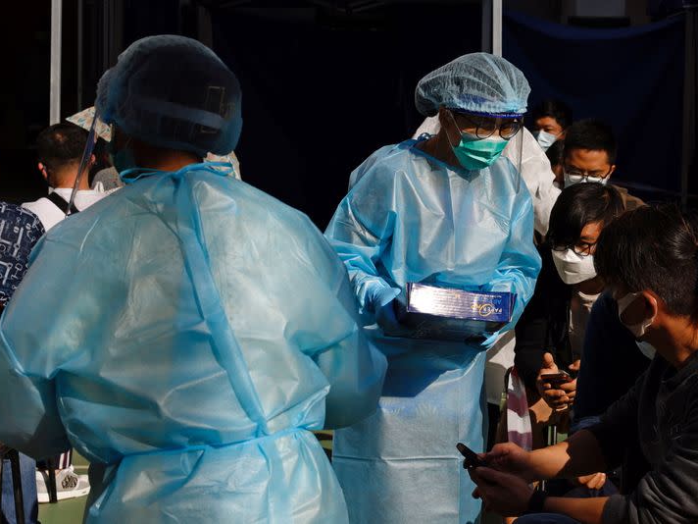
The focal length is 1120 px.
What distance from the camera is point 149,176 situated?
192 cm

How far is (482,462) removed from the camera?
2.24 meters

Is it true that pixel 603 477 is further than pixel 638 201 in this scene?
No

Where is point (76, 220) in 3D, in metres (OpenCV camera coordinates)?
(-0.45, -0.07, 1.85)

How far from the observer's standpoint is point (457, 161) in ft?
9.87

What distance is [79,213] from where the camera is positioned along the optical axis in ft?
6.16

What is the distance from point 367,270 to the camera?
295 cm

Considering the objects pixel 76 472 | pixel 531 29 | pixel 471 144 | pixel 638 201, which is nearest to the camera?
pixel 471 144

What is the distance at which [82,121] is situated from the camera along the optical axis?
4.78m

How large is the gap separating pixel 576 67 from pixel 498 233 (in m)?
4.17

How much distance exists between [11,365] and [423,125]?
2615 millimetres

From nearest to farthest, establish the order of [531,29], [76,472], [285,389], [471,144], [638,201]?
[285,389] → [471,144] → [638,201] → [76,472] → [531,29]

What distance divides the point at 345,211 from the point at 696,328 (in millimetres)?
1257

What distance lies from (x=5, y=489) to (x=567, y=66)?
4.45 metres

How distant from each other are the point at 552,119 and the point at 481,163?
2884 millimetres

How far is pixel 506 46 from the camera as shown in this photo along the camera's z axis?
6424 millimetres

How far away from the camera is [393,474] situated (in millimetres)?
3028

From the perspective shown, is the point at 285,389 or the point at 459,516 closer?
the point at 285,389

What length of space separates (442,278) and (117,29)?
350 cm

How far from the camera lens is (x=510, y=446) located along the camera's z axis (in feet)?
7.52

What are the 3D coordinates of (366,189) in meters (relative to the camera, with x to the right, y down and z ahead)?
(0.05, -0.19, 3.00)

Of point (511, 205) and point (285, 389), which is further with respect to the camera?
point (511, 205)

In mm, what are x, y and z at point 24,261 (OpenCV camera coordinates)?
(-1044, -2, 3617)
